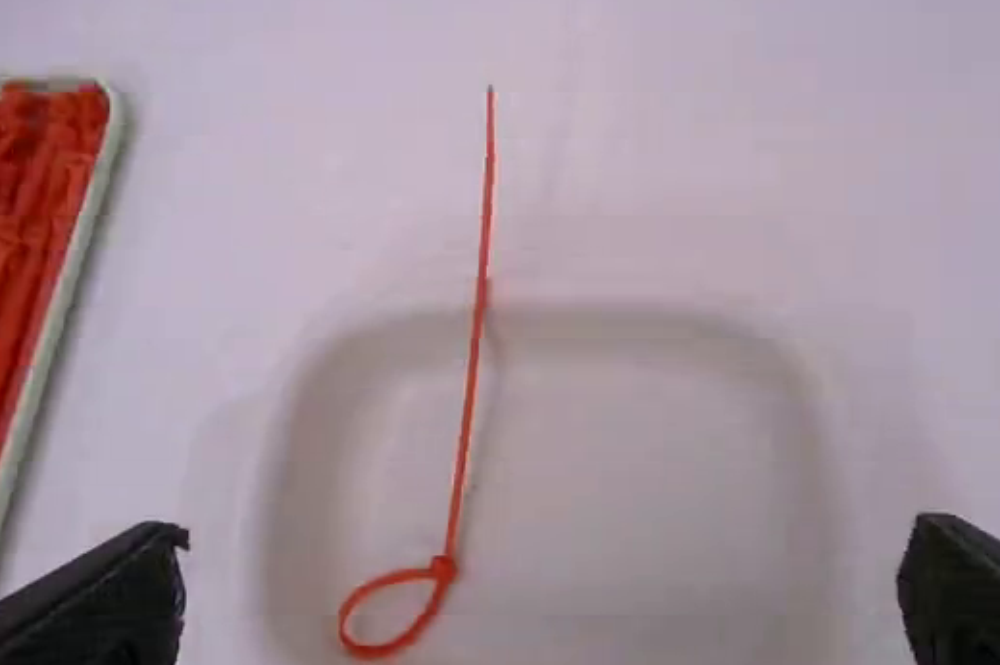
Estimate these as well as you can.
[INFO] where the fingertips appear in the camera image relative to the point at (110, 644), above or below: above
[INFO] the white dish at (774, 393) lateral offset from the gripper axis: right 7.9 cm
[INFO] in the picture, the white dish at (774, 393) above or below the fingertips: above
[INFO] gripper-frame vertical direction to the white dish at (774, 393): down
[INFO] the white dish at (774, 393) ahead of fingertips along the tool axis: 14.9 cm
